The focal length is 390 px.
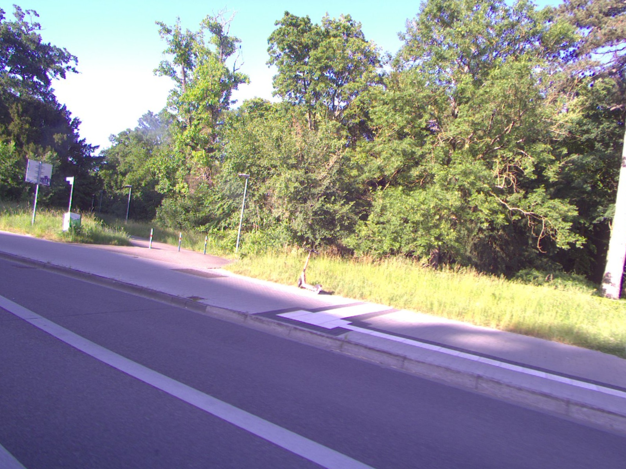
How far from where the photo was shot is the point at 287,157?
2156 centimetres

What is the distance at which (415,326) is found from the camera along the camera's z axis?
7.85 m

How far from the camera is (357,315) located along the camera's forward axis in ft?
27.1

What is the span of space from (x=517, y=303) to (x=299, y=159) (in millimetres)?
14961

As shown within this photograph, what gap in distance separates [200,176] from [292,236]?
17734 millimetres

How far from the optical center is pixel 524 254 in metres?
30.4

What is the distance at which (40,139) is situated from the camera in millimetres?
38584

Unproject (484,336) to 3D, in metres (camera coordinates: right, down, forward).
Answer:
(3.47, 1.99, 7.66)

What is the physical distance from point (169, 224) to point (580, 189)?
3714cm

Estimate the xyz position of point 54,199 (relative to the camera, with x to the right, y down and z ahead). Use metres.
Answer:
(-24.46, -3.20, 37.48)

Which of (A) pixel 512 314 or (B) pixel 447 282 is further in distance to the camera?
(B) pixel 447 282

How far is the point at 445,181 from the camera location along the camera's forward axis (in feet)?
65.3

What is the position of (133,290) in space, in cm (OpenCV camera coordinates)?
(-402, 121, 876)

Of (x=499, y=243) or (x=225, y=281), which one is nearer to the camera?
(x=225, y=281)

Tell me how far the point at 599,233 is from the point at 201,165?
1812 inches

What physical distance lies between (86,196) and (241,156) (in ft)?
91.9

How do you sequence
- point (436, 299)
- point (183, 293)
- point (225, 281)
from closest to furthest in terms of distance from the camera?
1. point (183, 293)
2. point (436, 299)
3. point (225, 281)

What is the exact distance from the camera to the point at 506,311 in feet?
31.1

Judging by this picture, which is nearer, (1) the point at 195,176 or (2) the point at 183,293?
(2) the point at 183,293

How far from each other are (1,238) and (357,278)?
45.2 ft

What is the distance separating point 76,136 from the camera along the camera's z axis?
4219cm

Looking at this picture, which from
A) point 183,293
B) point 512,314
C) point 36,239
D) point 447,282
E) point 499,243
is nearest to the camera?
point 183,293

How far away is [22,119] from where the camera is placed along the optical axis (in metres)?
37.8
